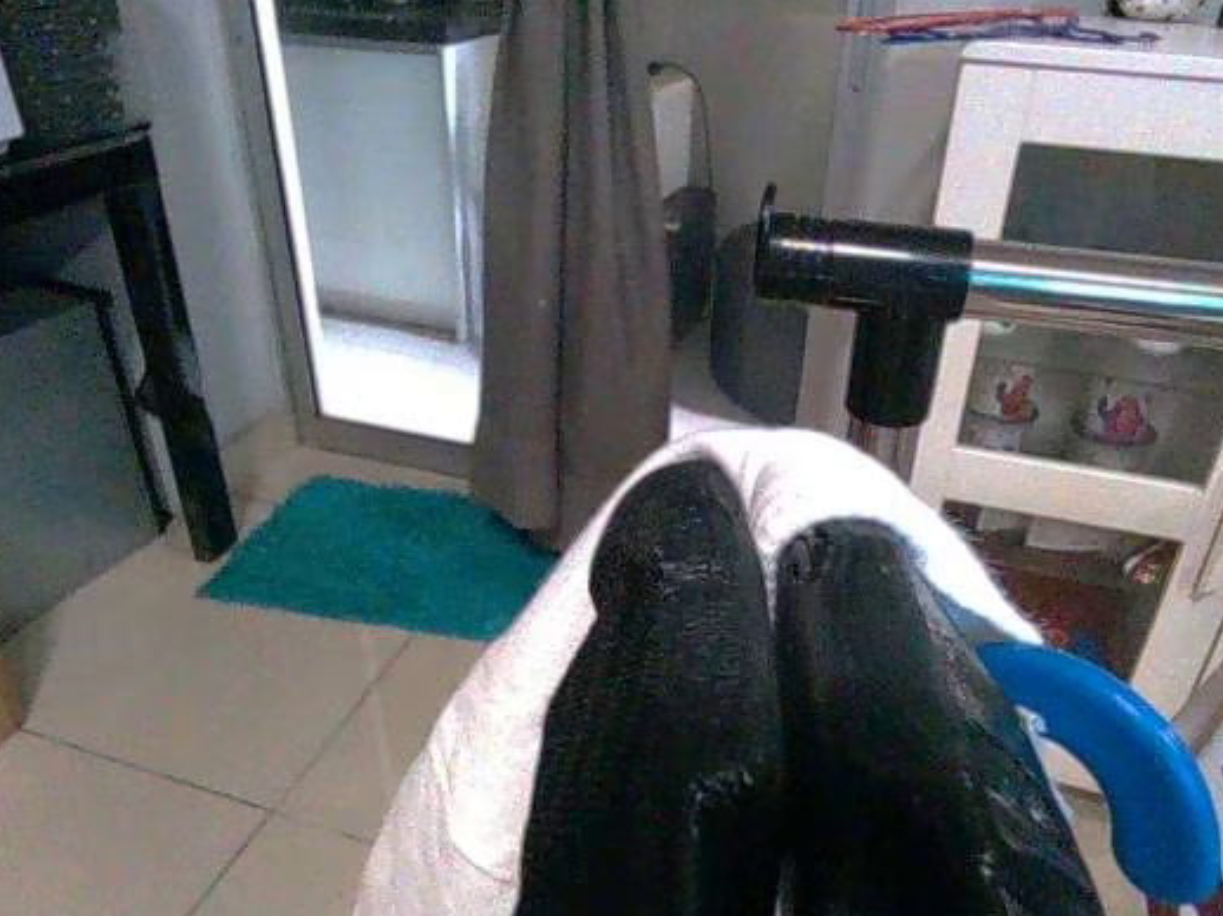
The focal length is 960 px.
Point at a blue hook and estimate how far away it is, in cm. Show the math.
Pixel: (1103, 754)
Edge pixels: (1049, 648), (1210, 893)
Span in pixels = √((1210 − 1049)² + (893 − 648)²) = 293 px
Actual span ≈ 2.5 cm
Distance from the camera = focal length × actual span / span in pixels = 960 × 2.5 / 293 = 8.2 cm
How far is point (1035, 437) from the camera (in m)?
1.134
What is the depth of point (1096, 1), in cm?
114.2
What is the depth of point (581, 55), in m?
1.185
